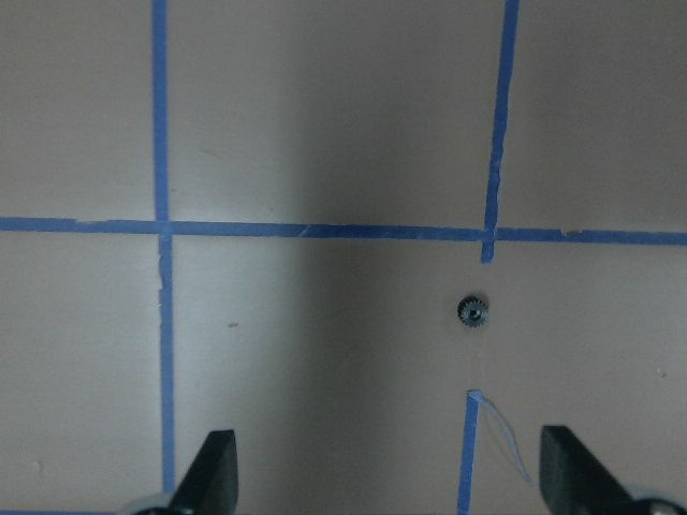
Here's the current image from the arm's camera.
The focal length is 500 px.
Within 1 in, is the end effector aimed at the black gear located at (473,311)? nope
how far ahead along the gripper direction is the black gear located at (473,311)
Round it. 9 in
